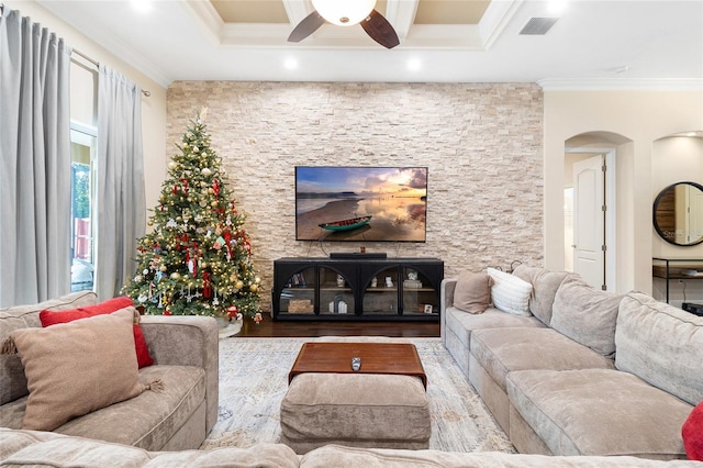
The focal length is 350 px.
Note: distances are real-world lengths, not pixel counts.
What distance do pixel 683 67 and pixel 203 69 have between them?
18.9 ft

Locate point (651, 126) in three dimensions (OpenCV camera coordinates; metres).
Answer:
(3.93, -1.40, 4.56)

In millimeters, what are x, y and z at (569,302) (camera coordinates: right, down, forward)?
(1440, 453, 2301)

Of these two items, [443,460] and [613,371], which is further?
[613,371]

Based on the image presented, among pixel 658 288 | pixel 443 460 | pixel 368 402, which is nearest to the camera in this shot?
pixel 443 460

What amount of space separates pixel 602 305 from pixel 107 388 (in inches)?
99.8

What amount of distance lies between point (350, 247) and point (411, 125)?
5.90 ft

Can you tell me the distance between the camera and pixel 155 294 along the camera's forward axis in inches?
140

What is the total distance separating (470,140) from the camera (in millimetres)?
4602

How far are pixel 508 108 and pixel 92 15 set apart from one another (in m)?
4.63

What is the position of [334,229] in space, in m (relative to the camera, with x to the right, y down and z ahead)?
(-0.22, -0.07, 4.60)

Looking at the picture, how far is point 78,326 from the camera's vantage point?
142 cm

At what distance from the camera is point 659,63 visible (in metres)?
4.03

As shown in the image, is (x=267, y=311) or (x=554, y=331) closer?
(x=554, y=331)

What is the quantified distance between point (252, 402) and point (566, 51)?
14.8 feet

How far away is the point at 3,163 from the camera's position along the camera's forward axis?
8.07 ft

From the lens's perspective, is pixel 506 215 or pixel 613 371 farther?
pixel 506 215

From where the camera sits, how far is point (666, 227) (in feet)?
15.7

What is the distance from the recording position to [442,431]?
6.42ft

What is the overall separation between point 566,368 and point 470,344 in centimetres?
72

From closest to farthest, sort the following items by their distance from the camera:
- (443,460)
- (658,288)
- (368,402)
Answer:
(443,460)
(368,402)
(658,288)

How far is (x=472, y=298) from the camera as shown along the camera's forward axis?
3.00m

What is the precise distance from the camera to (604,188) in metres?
5.07
